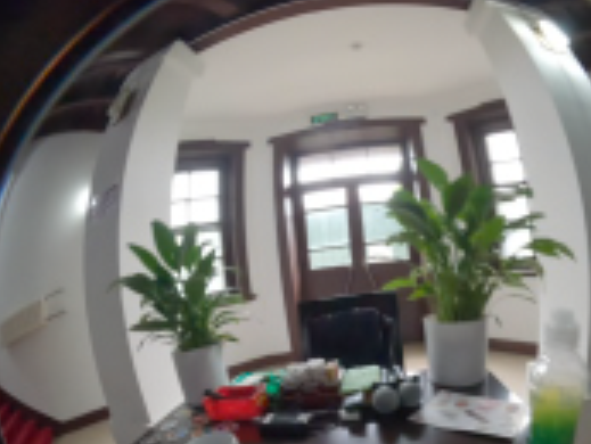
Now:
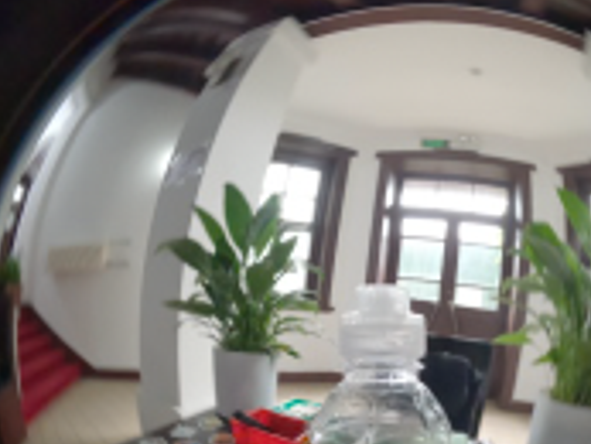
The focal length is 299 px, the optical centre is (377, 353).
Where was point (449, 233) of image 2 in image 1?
[350, 198]
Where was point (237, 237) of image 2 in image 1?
[169, 261]
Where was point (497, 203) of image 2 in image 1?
[391, 160]
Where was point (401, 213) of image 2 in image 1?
[301, 190]
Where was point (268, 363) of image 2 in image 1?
[217, 351]
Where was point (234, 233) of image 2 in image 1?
[166, 259]
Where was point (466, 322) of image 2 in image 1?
[382, 276]
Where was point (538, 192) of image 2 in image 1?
[429, 144]
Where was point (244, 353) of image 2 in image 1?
[197, 349]
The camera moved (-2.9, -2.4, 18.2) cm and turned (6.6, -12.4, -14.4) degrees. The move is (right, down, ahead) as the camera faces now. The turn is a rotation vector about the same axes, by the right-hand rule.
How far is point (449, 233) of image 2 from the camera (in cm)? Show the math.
Same point in image 1: (350, 198)
Lens distortion: too large to triangulate
Depth by eye: about 329.5 cm
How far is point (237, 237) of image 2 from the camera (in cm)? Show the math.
Same point in image 1: (169, 261)
Lens distortion: too large to triangulate
Depth by eye: about 57.4 cm
